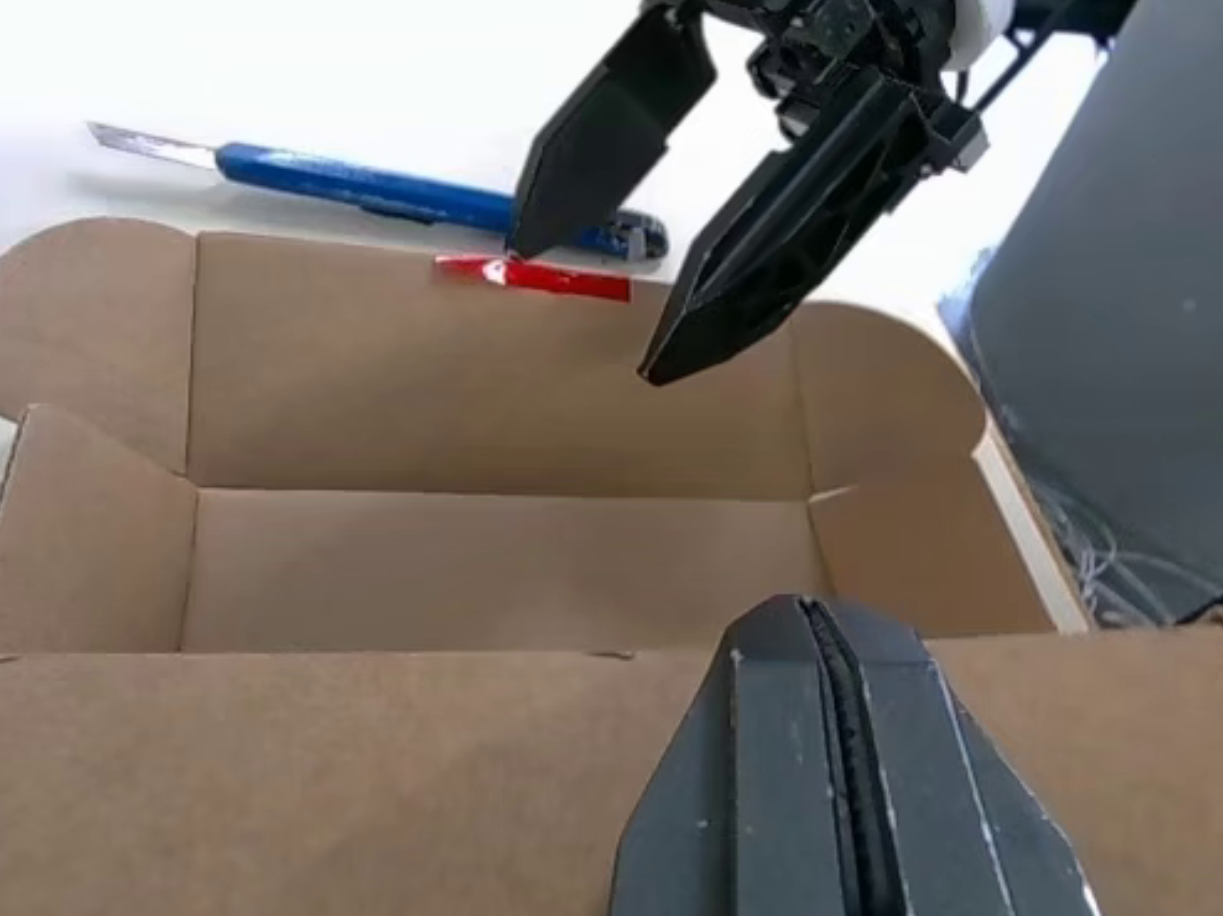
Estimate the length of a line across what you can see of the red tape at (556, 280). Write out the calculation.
True span ≈ 4.7 cm
Edges: (434, 260), (630, 292)
Span in pixels = √((630 - 434)² + (292 - 260)²) = 199 px
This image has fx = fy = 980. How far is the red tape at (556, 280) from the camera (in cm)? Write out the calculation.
Distance = focal length × true span / span in pixels = 980 × 4.7 / 199 = 23.1 cm
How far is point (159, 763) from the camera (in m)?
0.090
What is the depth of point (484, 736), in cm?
9.7
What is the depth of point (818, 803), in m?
0.063
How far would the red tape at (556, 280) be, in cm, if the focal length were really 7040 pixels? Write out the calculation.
Distance = focal length × true span / span in pixels = 7040 × 4.7 / 199 = 166.3 cm
